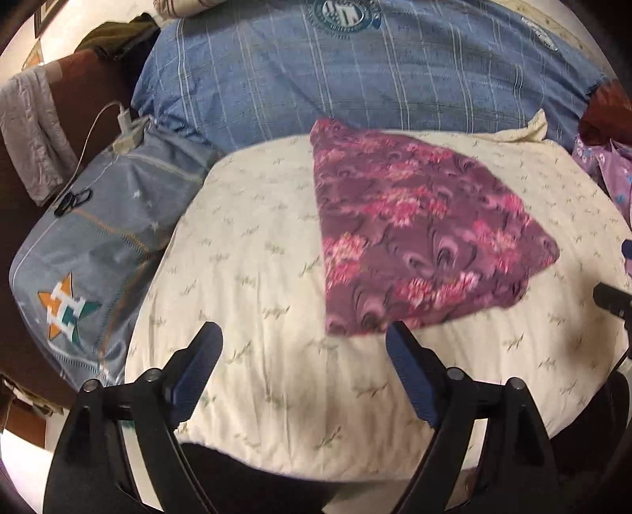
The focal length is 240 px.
Q: dist the spot at pixel (239, 294) to the spot at pixel (360, 465)? (in cm) A rough figure will do.
A: 19 cm.
Q: Tell me which of the spot at pixel (239, 294) and the spot at pixel (267, 73) sits nearer to the lens.
A: The spot at pixel (239, 294).
Q: Compute the depth of the spot at pixel (403, 250) in camera coordinates. (in cm) A rough figure will do.
A: 18 cm.
Q: What distance separates the spot at pixel (481, 102) from the camera? (in cm) A rough figure will do.
A: 33 cm.
Q: Roughly how far is the spot at pixel (249, 161) from the spot at pixel (403, 250) in the actual scene? (in cm) A rough figure will do.
A: 38 cm.
Q: Estimate the distance from the camera to the spot at pixel (249, 161). (in cm) A rough figure will do.
A: 45 cm.
Q: Range to the spot at pixel (306, 119)? (in cm) A rough figure will do.
A: 44 cm.
